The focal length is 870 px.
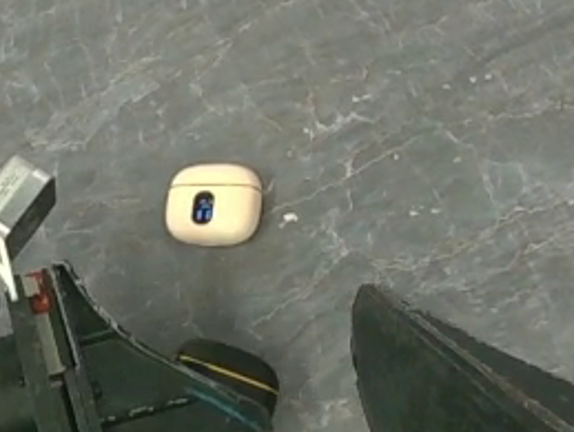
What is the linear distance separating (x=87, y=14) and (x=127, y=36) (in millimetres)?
42

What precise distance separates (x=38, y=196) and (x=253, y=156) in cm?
13.7

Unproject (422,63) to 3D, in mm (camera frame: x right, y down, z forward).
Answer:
(70, -82, 482)

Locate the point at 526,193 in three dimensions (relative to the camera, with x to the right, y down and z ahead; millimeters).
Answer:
(111, -11, 440)

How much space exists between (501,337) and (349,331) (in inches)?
2.77

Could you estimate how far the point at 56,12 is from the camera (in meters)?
0.589

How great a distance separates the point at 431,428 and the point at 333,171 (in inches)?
14.22

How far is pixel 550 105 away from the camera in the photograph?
17.76 inches

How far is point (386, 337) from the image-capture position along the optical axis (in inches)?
5.40

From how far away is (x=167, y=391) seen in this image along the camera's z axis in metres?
0.386

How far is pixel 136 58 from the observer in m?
0.549

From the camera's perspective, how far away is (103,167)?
528mm

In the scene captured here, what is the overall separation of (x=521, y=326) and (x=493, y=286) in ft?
0.073

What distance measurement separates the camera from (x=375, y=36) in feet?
1.629

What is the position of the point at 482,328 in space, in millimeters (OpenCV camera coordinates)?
(87, 51, 424)

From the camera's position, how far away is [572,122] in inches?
17.50

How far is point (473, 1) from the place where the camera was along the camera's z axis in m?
0.485

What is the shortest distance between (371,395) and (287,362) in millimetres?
306
